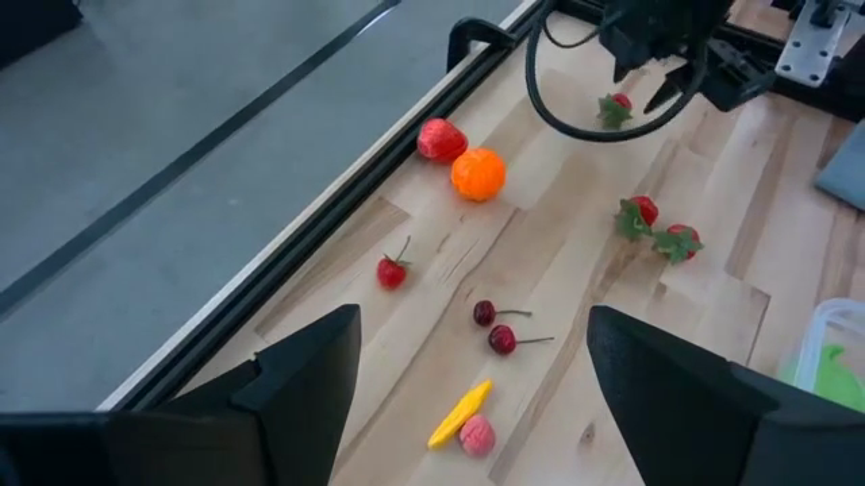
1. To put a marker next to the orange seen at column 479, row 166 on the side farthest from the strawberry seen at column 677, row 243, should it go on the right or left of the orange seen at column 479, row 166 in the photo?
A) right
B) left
B) left
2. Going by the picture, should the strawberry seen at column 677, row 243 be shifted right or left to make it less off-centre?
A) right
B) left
B) left
